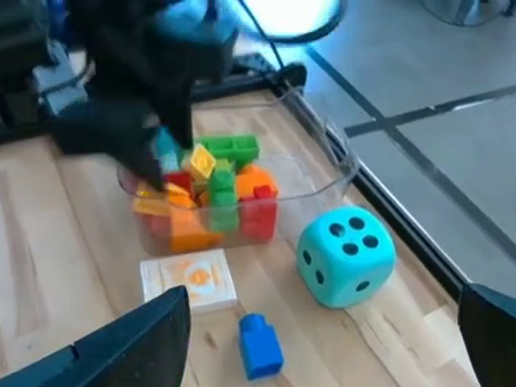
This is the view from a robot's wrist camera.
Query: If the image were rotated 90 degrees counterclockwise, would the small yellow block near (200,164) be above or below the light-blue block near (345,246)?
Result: Below
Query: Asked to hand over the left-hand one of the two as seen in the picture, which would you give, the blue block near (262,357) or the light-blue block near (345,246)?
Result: The blue block
